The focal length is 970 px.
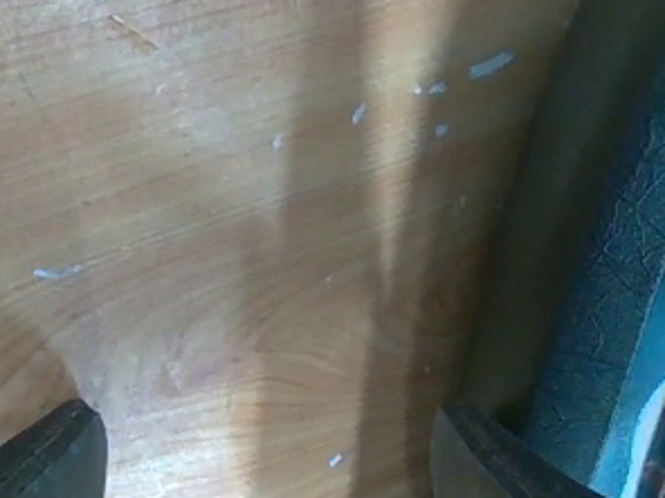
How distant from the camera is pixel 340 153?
155mm

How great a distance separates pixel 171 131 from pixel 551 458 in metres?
0.07

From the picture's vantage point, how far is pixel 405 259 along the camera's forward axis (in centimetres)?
17.4

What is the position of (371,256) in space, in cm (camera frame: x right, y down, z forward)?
(0.6, 0.2, 16.9)

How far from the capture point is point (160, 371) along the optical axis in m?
0.15

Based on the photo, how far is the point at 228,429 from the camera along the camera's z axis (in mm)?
167

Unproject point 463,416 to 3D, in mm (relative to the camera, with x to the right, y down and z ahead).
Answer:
(18, 23, 134)

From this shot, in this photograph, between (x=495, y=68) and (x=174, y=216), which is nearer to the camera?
(x=174, y=216)

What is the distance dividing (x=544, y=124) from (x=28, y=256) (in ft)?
0.26

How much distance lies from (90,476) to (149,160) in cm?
4.6

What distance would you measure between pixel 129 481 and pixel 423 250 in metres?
0.07

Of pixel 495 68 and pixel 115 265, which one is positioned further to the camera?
pixel 495 68

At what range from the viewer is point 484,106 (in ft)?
0.55

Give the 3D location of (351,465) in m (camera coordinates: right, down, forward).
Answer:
(0.003, 0.043, 0.190)

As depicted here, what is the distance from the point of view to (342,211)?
16.1 centimetres

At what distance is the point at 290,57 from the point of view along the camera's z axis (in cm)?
14.2

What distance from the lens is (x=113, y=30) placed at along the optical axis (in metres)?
0.12

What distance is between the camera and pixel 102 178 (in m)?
0.13

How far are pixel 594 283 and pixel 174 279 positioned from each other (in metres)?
0.06

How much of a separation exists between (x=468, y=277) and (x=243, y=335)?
0.158 feet
